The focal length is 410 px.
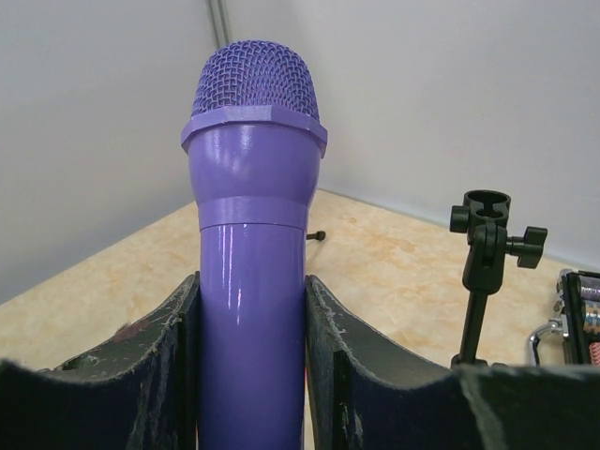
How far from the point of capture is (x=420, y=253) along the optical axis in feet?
2.143

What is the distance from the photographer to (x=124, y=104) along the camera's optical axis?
2.513ft

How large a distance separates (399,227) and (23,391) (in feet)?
2.336

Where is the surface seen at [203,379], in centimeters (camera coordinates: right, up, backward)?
(-2.9, -4.6, -11.8)

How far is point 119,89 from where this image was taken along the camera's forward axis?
0.752 meters

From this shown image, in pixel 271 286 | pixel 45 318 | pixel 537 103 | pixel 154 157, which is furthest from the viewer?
pixel 154 157

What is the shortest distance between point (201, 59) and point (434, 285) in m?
0.663

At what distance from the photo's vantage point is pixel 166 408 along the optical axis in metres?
0.079

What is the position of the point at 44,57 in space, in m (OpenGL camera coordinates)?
(-0.428, 0.280, -0.641)

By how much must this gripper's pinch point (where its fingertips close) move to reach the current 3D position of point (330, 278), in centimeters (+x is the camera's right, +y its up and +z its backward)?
(6.1, -6.1, -47.5)

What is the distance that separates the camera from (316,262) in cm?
65.8

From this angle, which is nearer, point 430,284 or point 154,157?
point 430,284

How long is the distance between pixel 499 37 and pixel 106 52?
0.640 metres

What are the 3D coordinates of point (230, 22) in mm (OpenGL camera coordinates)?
(-151, 434, -857)

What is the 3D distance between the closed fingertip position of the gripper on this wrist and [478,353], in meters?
0.419

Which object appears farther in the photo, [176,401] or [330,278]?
[330,278]

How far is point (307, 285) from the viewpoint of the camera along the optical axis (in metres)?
0.133

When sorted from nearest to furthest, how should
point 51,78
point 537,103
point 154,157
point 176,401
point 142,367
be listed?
1. point 142,367
2. point 176,401
3. point 537,103
4. point 51,78
5. point 154,157

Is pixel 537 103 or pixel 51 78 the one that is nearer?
pixel 537 103

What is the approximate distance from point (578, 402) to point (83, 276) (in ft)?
2.562

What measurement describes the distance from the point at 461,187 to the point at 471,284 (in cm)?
48.6

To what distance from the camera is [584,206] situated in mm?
580

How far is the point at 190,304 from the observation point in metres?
0.111

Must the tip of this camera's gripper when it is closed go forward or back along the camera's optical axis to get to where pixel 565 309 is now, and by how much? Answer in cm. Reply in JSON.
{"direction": "forward", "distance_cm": 33.2}

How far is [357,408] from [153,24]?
0.866 meters

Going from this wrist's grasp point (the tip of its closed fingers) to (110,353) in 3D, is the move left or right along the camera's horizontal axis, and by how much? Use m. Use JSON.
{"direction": "left", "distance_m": 0.021}

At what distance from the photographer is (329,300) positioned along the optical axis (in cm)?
11.8
